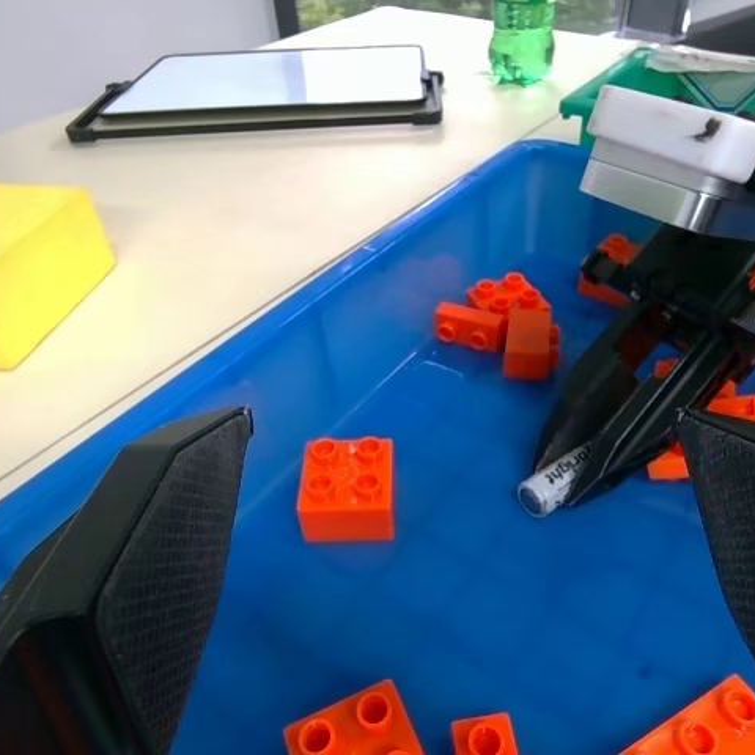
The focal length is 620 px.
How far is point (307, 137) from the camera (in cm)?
49.4
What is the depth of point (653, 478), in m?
0.222
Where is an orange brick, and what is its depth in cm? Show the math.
Pixel: (346, 488)
Edge pixels: (344, 440), (346, 539)
Apparent span = sqrt((346 - 344)^2 + (539 - 440)^2) = 99 px
Physical span ≈ 3.4 cm
Depth = focal length * physical span / apparent span = 620 * 3.4 / 99 = 21.3 cm
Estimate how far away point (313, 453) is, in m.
0.212
